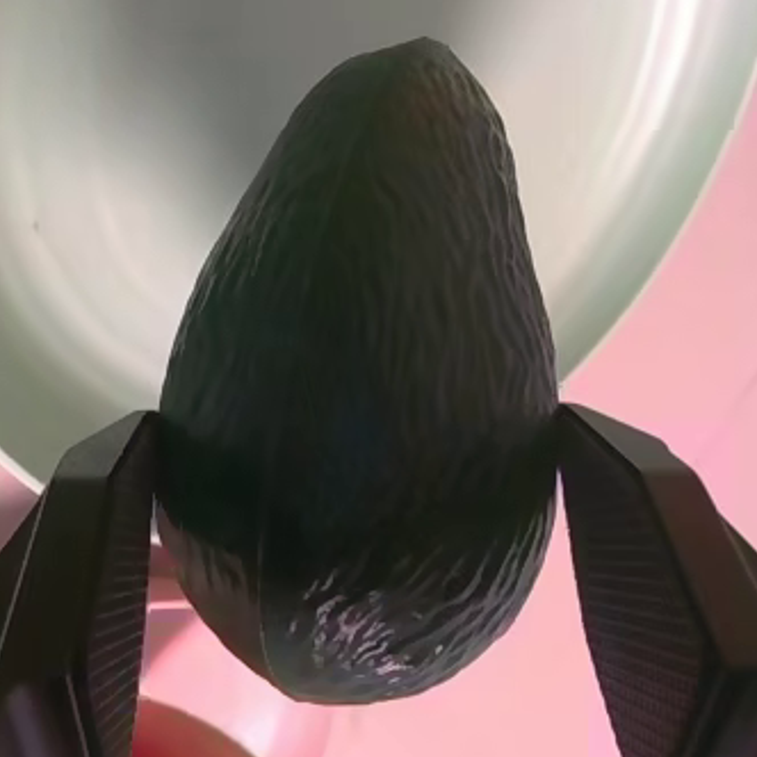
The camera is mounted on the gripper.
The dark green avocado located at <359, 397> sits 10 centimetres from the camera.
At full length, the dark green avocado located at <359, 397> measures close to 8 centimetres.
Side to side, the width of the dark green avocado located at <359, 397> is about 5 centimetres.
